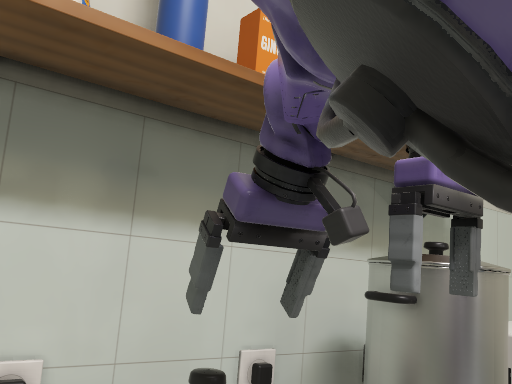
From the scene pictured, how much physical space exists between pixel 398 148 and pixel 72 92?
746 millimetres

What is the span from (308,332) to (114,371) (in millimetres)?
414

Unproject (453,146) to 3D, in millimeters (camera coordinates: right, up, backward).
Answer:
(29, 7, -72)

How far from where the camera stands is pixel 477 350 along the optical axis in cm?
72.7

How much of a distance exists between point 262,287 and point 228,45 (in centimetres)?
47.1

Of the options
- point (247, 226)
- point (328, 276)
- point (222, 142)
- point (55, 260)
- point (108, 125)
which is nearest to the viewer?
point (247, 226)

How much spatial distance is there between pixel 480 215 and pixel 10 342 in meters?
0.624

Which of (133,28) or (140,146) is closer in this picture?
(133,28)

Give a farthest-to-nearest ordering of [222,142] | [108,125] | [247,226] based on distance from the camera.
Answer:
[222,142], [108,125], [247,226]

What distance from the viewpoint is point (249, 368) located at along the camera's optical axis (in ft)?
2.956

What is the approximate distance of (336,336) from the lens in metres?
1.056

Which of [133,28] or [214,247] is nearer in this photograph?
[214,247]

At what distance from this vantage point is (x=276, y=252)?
0.970 metres

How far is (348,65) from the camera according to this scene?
8.9cm

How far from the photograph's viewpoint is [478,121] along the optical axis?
0.067m

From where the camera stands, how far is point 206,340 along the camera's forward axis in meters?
0.859

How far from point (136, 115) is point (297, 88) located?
24.62 inches

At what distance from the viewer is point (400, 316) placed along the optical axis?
2.512 feet

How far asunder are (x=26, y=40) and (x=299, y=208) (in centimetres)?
44.2

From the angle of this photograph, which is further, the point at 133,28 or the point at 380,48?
the point at 133,28

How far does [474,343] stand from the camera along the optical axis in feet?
2.387

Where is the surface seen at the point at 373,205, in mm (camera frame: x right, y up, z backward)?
(281, -32, -1163)

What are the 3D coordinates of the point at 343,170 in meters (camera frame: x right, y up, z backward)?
(0.199, 0.049, -1.107)
